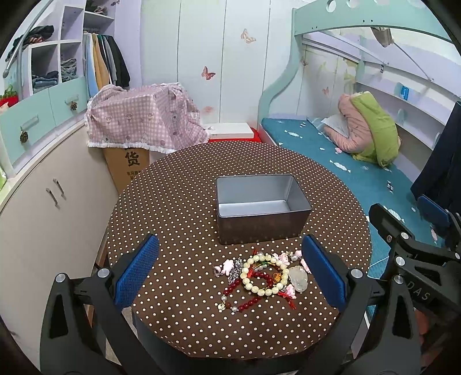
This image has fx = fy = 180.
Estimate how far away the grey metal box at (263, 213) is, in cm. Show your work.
True size ≈ 11.5 cm
Opposite edges: (262, 174), (265, 240)
Apparent size = √((265 − 262)² + (240 − 174)²) = 66 px
Distance = focal length × true size ÷ apparent size = 180 × 11.5 ÷ 66 = 31.4 cm
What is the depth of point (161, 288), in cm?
20.7
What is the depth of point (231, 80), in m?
1.411
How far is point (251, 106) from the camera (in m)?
1.585
